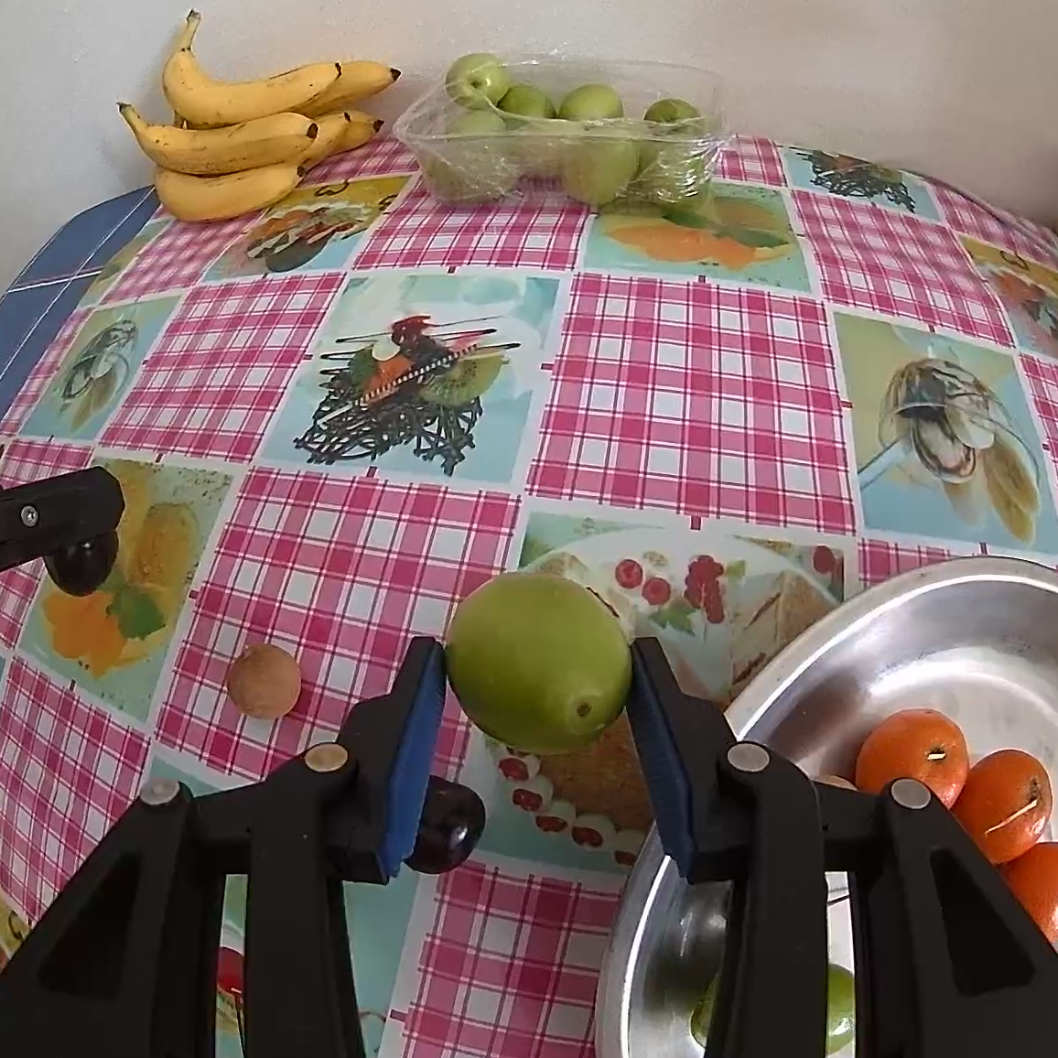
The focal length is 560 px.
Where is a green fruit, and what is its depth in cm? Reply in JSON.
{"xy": [539, 671], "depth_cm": 10.0}
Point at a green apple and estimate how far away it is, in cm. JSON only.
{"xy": [478, 80], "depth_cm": 27.7}
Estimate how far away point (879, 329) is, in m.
0.220
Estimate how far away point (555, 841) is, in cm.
14.5
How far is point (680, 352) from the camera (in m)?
0.224
